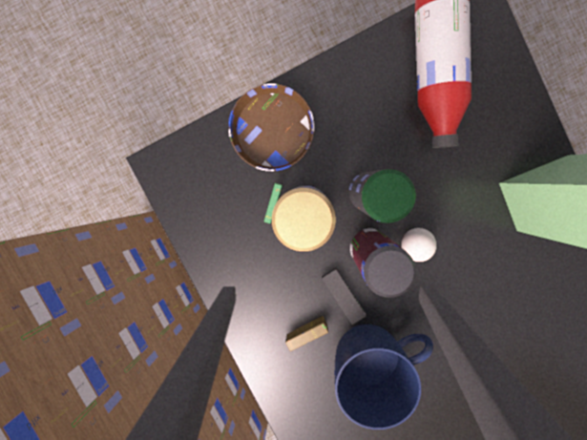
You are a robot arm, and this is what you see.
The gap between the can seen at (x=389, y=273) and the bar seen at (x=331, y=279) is 2.8 centimeters.
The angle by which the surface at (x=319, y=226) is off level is 0°.
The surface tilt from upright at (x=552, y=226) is 0°.
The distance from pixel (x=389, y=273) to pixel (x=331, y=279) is 13.7 centimeters.
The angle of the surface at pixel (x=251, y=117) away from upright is 90°.
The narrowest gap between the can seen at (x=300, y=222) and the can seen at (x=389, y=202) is 2.9 centimeters.
